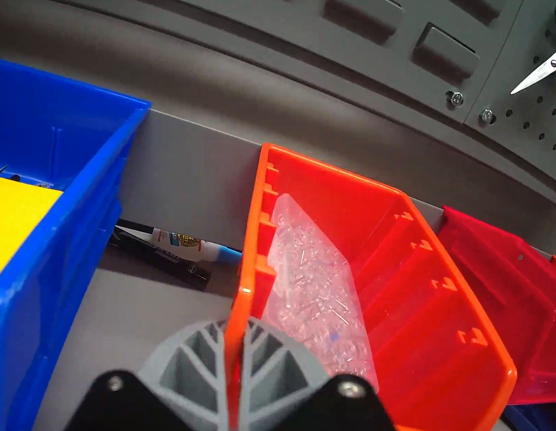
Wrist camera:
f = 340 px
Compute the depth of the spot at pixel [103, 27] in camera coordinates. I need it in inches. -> 11 inches
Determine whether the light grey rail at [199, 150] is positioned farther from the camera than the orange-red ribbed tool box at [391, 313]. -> yes
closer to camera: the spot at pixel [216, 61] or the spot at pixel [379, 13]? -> the spot at pixel [379, 13]
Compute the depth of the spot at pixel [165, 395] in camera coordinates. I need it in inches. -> 3 inches
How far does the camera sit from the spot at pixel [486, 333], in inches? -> 5 inches
